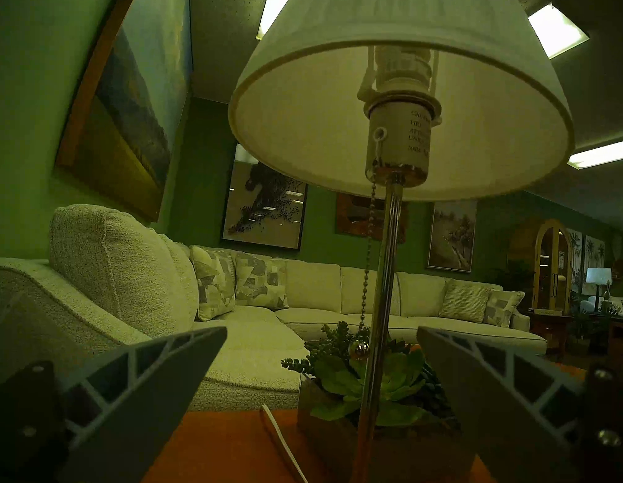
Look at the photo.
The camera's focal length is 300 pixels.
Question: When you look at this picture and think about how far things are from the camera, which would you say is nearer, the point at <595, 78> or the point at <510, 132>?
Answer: The point at <510, 132>

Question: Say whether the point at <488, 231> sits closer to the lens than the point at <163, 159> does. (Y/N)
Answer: N

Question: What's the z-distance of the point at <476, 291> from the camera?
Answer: ~2.98 m

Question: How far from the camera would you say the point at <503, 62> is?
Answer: ~0.10 m

